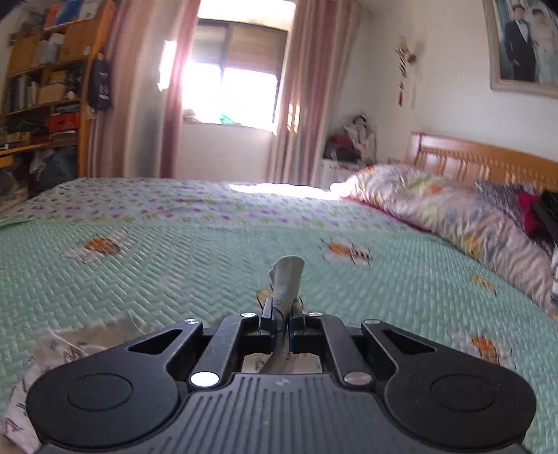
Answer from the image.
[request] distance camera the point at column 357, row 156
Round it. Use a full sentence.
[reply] In camera coordinates, the point at column 357, row 156 has a depth of 223 centimeters.
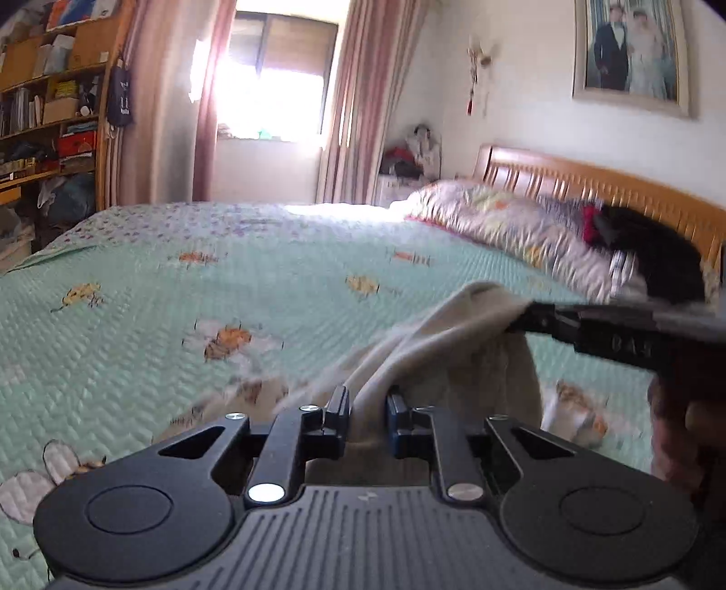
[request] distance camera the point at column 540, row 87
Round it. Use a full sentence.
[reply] In camera coordinates, the point at column 540, row 87 has a depth of 156 centimeters.
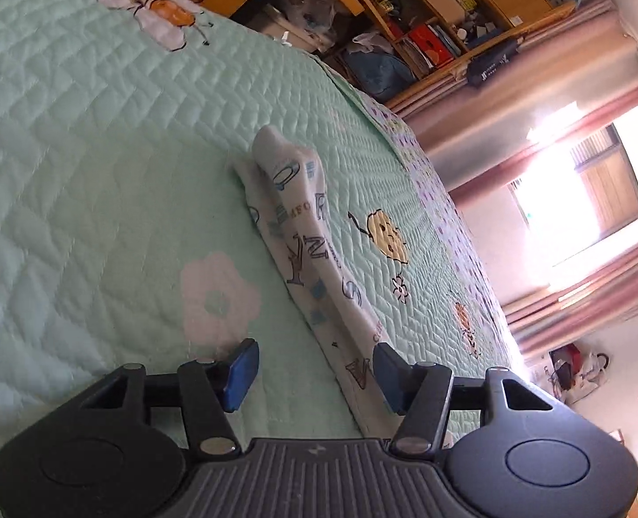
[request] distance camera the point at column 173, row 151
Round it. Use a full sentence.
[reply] In camera coordinates, the point at column 173, row 151 has a depth of 16 centimeters.
